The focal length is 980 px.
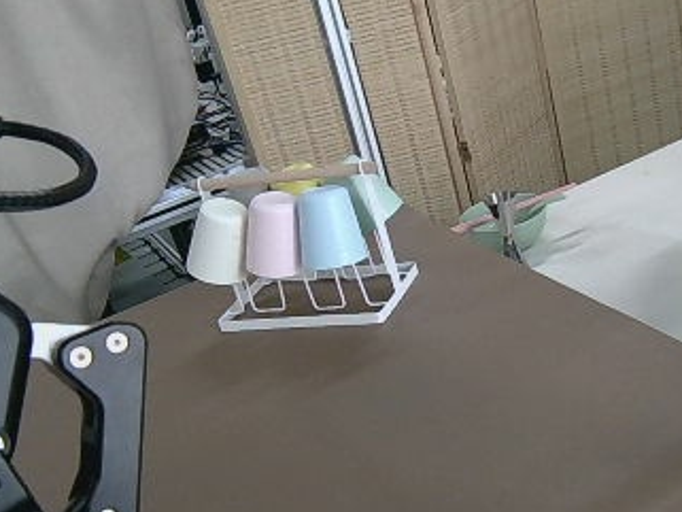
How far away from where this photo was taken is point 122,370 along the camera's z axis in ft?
0.915

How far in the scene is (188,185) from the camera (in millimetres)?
2048

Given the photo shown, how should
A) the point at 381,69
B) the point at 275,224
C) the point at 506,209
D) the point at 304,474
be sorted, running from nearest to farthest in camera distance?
the point at 304,474
the point at 275,224
the point at 506,209
the point at 381,69

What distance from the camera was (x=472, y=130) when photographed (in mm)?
2033

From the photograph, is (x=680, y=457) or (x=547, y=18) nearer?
(x=680, y=457)

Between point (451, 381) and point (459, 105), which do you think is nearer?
point (451, 381)

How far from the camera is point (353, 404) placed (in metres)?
1.002

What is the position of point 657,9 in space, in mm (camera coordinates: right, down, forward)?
(762, -596, 2345)

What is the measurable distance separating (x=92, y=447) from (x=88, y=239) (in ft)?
5.560

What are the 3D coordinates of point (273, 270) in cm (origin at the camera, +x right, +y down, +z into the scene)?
(-7.7, 1.8, 116.0)

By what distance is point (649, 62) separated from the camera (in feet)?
7.787

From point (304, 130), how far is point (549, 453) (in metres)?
1.280

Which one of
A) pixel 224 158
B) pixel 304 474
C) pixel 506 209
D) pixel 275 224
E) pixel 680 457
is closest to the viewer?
pixel 680 457

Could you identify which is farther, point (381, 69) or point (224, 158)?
point (224, 158)

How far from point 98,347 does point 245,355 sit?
90.4 centimetres

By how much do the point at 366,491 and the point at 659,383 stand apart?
288 millimetres

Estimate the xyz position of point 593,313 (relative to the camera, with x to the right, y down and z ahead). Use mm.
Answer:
(271, 61, 1032)

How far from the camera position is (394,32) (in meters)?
1.918

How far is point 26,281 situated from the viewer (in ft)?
6.262

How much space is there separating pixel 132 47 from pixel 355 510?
131.9 cm

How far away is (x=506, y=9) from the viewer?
2120 mm

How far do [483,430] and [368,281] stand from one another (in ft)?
1.297

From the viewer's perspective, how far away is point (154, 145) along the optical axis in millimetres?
1992
